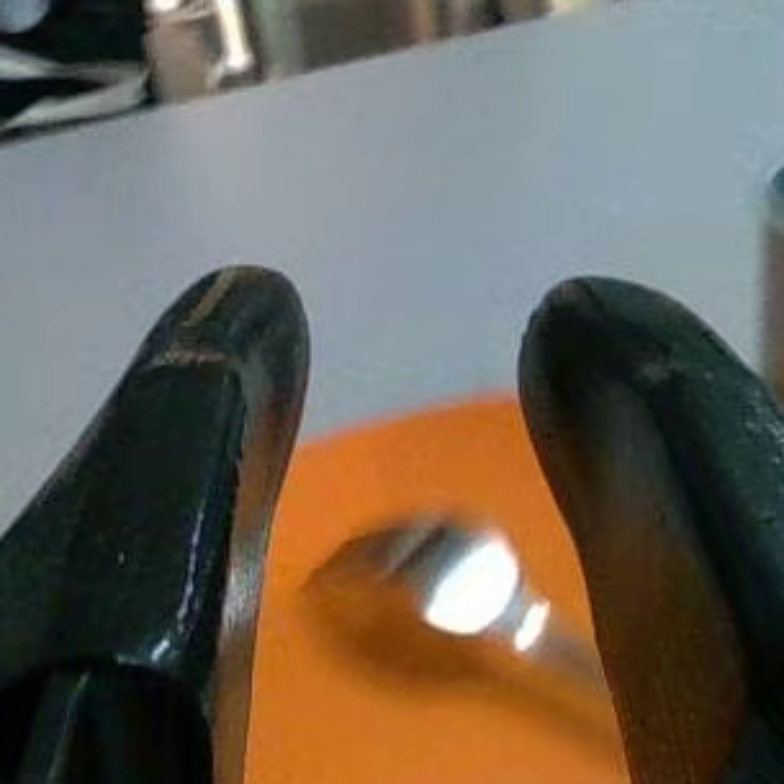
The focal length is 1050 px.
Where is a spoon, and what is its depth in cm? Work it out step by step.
Position in the image: (445, 574)
Opposite edges: (456, 638), (492, 528)
Span in the image = √((492 - 456)² + (638 - 528)²) = 116 px
Actual span ≈ 2.6 cm
Depth = focal length · actual span / span in the image = 1050 · 2.6 / 116 = 23.5 cm
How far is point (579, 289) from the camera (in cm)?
9.8
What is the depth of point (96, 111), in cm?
78.9
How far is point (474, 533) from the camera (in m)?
0.25
